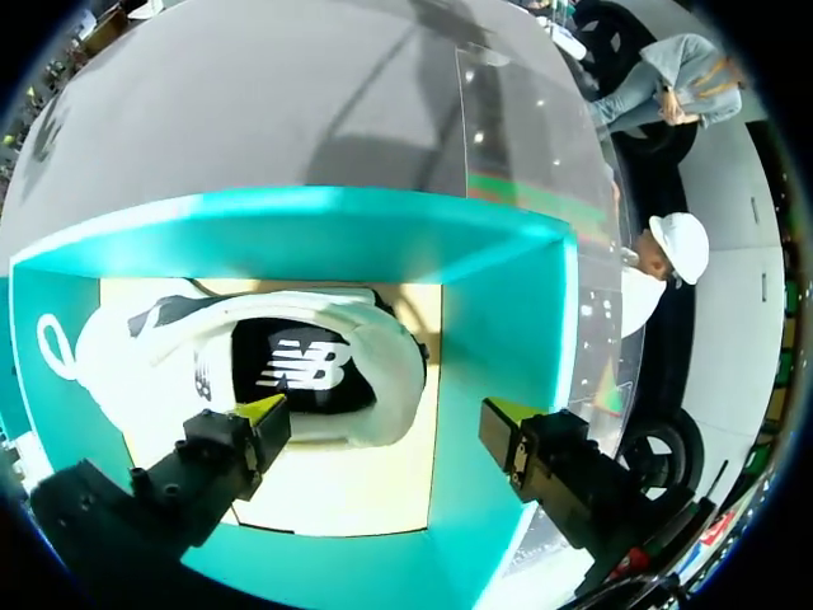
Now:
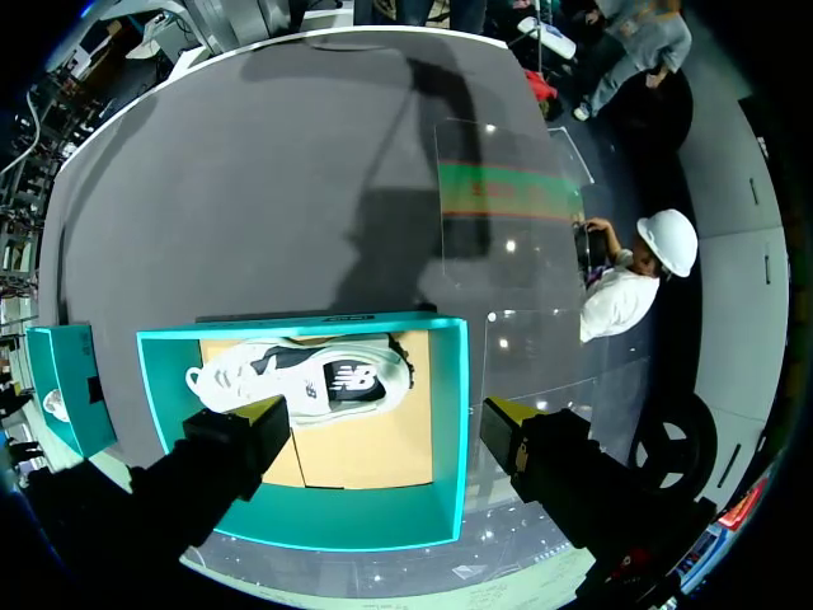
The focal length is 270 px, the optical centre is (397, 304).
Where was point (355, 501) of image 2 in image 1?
[313, 550]
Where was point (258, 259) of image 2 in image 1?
[188, 171]
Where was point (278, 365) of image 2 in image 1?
[160, 320]
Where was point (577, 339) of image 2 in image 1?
[616, 329]
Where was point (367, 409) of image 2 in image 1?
[326, 434]
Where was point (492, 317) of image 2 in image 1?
hidden
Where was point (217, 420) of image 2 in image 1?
on the gripper
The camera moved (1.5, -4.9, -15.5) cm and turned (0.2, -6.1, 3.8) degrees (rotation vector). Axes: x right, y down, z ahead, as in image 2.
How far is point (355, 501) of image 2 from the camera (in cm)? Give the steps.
Same point in image 1: (313, 550)
Lens distortion: too large to triangulate
Depth by eye ≈ 33.3 cm
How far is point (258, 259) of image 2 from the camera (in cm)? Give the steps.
Same point in image 1: (188, 171)
Lens distortion: too large to triangulate
Depth by eye ≈ 35.1 cm
